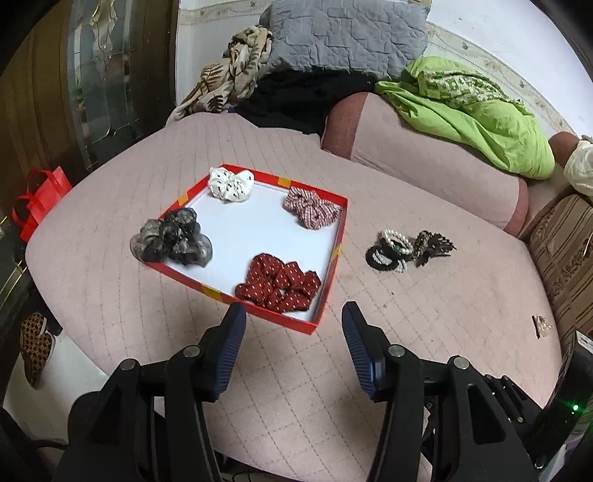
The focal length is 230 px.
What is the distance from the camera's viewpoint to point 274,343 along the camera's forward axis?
24.0 cm

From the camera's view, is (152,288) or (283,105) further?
(283,105)

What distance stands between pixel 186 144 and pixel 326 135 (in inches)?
16.79

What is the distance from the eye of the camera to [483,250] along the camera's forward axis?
438 mm

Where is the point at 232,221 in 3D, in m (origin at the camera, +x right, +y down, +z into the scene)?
(-0.100, -0.043, 0.355)

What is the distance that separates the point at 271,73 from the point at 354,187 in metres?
0.540

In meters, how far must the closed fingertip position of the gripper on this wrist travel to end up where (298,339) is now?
0.137

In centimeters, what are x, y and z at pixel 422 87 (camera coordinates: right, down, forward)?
(38.4, -48.4, 47.9)

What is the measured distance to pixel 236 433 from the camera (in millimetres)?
168

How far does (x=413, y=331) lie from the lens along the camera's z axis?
27.5 cm

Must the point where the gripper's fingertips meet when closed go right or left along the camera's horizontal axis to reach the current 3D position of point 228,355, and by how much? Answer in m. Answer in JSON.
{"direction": "left", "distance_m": 0.027}

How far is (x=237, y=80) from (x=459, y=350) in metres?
0.952

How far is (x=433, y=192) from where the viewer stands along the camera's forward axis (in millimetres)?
602

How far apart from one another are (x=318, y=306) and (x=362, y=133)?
545 mm

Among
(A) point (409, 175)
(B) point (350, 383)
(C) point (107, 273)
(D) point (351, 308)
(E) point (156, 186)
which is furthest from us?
(A) point (409, 175)

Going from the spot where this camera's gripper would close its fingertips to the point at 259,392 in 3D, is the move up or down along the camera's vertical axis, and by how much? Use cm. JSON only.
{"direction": "down", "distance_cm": 11.4}

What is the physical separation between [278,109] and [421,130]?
461 millimetres

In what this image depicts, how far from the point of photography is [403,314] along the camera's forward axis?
0.292 metres

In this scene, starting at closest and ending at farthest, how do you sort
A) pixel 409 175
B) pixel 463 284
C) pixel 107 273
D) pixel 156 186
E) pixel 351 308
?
pixel 351 308 < pixel 107 273 < pixel 463 284 < pixel 156 186 < pixel 409 175

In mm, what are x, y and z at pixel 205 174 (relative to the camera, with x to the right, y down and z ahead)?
(-192, -158, 447)

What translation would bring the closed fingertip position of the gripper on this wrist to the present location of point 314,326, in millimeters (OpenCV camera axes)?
(21, 51, 107)

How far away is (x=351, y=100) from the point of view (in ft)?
1.929

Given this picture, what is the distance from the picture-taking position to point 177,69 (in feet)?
2.542

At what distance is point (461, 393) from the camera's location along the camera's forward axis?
0.048m

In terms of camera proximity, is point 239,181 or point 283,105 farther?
point 283,105

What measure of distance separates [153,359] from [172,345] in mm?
30

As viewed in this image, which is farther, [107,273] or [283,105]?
[283,105]
